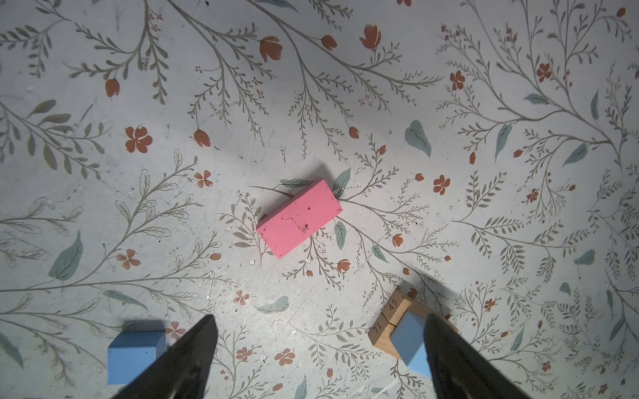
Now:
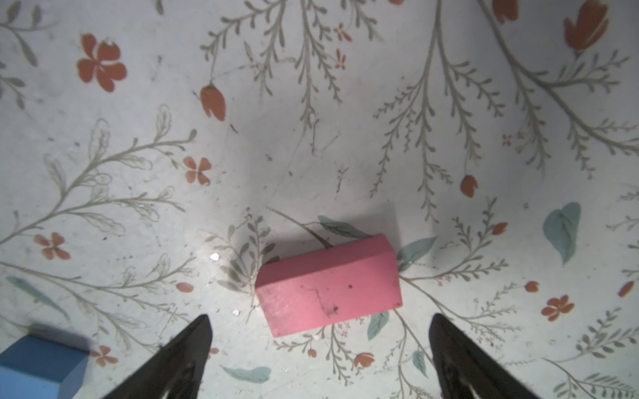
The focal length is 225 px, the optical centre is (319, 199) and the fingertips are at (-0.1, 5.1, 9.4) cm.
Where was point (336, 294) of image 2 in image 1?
[303, 216]
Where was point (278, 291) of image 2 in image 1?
[269, 226]
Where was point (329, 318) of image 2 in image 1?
[305, 233]
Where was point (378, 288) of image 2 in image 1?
[324, 204]
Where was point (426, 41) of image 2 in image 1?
[299, 70]
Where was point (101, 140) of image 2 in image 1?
[146, 181]
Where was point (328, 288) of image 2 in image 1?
[297, 214]
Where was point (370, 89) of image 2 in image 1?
[280, 102]
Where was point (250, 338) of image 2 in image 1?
[266, 277]
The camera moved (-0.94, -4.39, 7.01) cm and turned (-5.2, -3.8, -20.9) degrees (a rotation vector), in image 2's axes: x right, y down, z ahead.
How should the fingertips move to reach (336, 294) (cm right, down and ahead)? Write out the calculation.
Same point in image 1: (303, 216)
Lens distortion: small
Without the rotation = (303, 216) rotated by (5.2, 3.8, 20.9) degrees = (316, 192)
Disparity in y = 192 − 294 = -102 px
Pixels from centre = 192 − 199 = -7 px
Depth = (focal length × move down − pixels from centre × move ahead) ÷ disparity = (225 × (-4.39) − (-7) × 7.01) ÷ (-102) = (-987.75 − (-49.07)) ÷ (-102) = -938.68 ÷ (-102) = 9.2 cm
Right of the camera ≈ 0.7 cm
Down from the camera ≈ 3.6 cm
Offset = (right, down, depth) − fingertips = (0.7, 3.6, 9.2) − (-0.1, 5.1, 9.4) = (0.8, -1.5, -0.2) cm
Between the fingers? maybe
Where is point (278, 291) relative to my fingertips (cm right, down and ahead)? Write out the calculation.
Same point in image 1: (269, 226)
Lens distortion: small
Without the rotation = (269, 226) rotated by (5.2, 3.8, 20.9) degrees = (282, 189)
Disparity in y = 189 − 291 = -102 px
Pixels from centre = 189 − 199 = -10 px
Depth = (focal length × move down − pixels from centre × move ahead) ÷ disparity = (225 × (-4.39) − (-10) × 7.01) ÷ (-102) = (-987.75 − (-70.1)) ÷ (-102) = -917.65 ÷ (-102) = 9.0 cm
Right of the camera ≈ -1.6 cm
Down from the camera ≈ 3.4 cm
Offset = (right, down, depth) − fingertips = (-1.6, 3.4, 9.0) − (-0.1, 5.1, 9.4) = (-1.5, -1.7, -0.4) cm
Between the fingers? maybe
